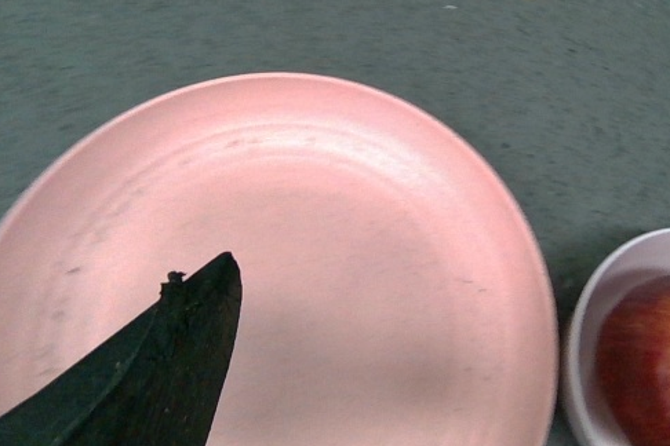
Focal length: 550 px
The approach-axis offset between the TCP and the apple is 5.1 cm.
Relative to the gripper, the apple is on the right.
